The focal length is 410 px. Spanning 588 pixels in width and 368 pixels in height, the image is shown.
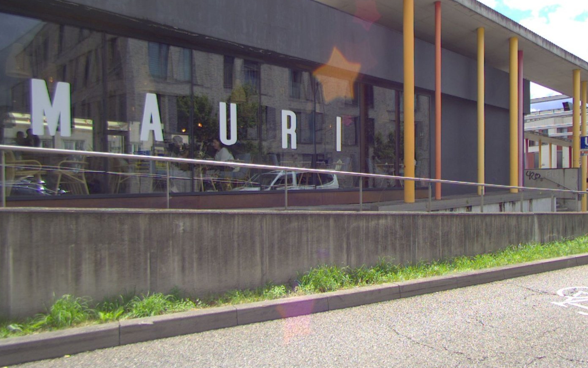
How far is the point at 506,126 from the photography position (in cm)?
1408

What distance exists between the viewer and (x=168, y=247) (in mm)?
4619

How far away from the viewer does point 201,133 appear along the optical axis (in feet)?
63.8

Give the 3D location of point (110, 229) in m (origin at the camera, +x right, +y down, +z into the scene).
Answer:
(-1.83, 0.43, 4.36)

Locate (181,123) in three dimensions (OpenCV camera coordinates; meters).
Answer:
(-4.65, -2.43, 17.87)

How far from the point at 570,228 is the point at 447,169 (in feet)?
16.0

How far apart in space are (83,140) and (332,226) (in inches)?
1197

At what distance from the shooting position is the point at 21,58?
739cm

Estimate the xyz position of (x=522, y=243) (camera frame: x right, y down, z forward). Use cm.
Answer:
(425, 107, 735)

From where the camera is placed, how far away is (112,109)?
1530 cm

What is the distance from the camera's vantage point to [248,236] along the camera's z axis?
502 cm

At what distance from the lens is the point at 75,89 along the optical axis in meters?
12.2

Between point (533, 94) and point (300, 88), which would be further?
point (533, 94)

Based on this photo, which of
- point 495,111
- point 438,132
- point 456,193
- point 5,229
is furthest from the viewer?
point 495,111

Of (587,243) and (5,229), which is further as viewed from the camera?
(587,243)

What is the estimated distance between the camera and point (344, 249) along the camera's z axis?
5643 millimetres

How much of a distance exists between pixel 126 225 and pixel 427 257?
438 cm

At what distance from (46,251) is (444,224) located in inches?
212

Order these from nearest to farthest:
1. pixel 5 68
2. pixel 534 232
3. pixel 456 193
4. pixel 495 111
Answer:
pixel 5 68, pixel 534 232, pixel 456 193, pixel 495 111

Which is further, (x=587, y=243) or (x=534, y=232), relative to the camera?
(x=534, y=232)

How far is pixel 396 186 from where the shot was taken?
39.2ft

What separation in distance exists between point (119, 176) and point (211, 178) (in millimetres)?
2226

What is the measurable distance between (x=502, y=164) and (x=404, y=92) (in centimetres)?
749
